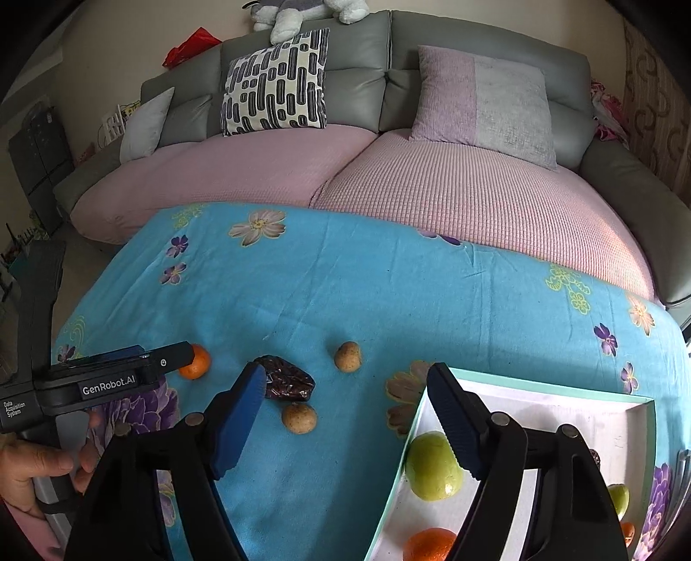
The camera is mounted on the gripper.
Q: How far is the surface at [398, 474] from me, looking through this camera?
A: about 0.138 m
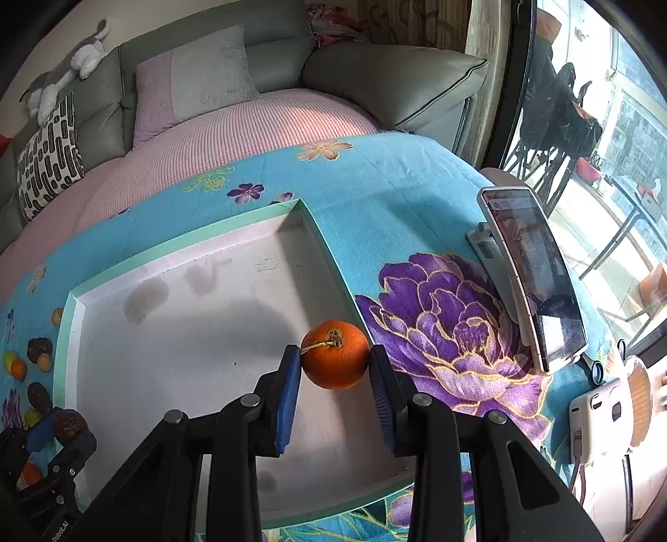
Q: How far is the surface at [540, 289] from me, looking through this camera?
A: about 0.149 m
